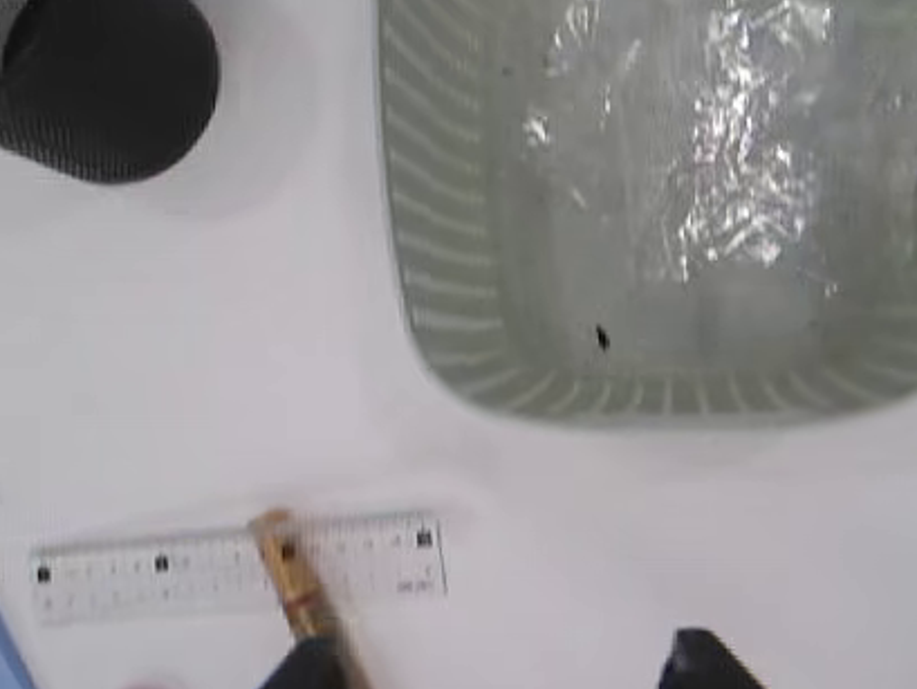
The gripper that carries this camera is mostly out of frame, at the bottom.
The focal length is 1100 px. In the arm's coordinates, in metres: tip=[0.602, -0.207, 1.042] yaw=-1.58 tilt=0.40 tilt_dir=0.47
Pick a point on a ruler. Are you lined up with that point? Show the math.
Ruler: pixel (364, 555)
Where the gripper would land: (625, 456)
Gap right in the image: about -0.086 m
Gap up in the image: about -0.032 m
Image right, in the arm's axes = (cos(yaw), sin(yaw)) = (cos(-1.58), sin(-1.58)) = (-0.009, -1.000)
Image up, in the arm's axes = (-sin(yaw), cos(yaw)) = (1.000, -0.009)
Move = gap right * image right + gap up * image up = -0.086 * (-0.009, -1.000) + (-0.032) * (1.000, -0.009) = (-0.031, 0.086) m
New position = tip + move = (0.602, -0.207) + (-0.031, 0.086) = (0.571, -0.121) m
Distance to move = sqrt((-0.031)^2 + 0.086^2) = 0.091 m
Lined up (within 0.02 m)? 0.091 >= 0.02, so no
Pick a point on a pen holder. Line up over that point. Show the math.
Pen holder: pixel (45, 48)
Where the gripper would land: (625, 456)
Gap right in the image: about -0.150 m
Gap up in the image: about 0.116 m
Image right, in the arm's axes = (cos(yaw), sin(yaw)) = (cos(-1.58), sin(-1.58)) = (-0.009, -1.000)
Image up, in the arm's axes = (-sin(yaw), cos(yaw)) = (1.000, -0.009)
Move = gap right * image right + gap up * image up = -0.150 * (-0.009, -1.000) + 0.116 * (1.000, -0.009) = (0.117, 0.149) m
New position = tip + move = (0.602, -0.207) + (0.117, 0.149) = (0.719, -0.058) m
Distance to move = sqrt(0.117^2 + 0.149^2) = 0.189 m
Lined up before the move (within 0.02 m)? 0.189 >= 0.02, so no
